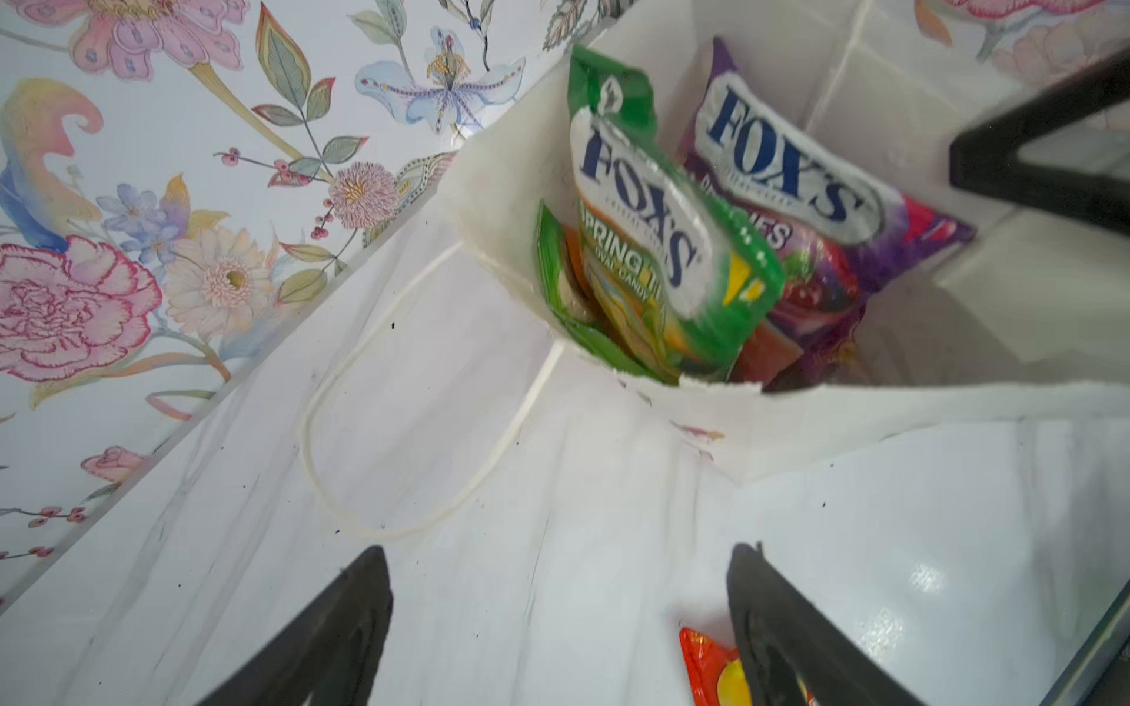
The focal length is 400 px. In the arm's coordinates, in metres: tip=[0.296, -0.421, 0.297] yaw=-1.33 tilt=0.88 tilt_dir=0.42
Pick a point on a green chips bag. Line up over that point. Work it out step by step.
Green chips bag: pixel (684, 275)
Where the gripper would land: (628, 533)
Error right in the picture ≈ 0.042 m
Error up in the picture ≈ 0.087 m
Picture right, in the arm's axes = (cos(yaw), sin(yaw)) = (cos(-1.33), sin(-1.33)) = (0.238, -0.971)
Picture up, in the arm's axes = (-sin(yaw), cos(yaw)) = (0.971, 0.238)
Move = error right × picture right + error up × picture up = 0.042 × (0.238, -0.971) + 0.087 × (0.971, 0.238) = (0.094, -0.020) m
New position = tip + move = (0.296, -0.421) + (0.094, -0.020) = (0.390, -0.441) m
Length of the move = √(0.094² + (-0.020)²) = 0.096 m
Lined up before moving (within 0.02 m)? 0.096 ≥ 0.02, so no
